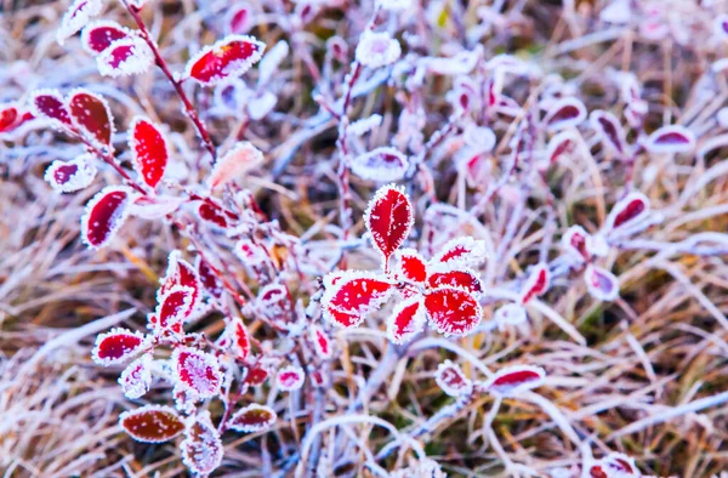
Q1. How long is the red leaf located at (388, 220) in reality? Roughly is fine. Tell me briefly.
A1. The longest visible dimension of the red leaf located at (388, 220) is 24 mm.

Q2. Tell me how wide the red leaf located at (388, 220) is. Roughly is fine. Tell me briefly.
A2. The real-world width of the red leaf located at (388, 220) is close to 14 mm.

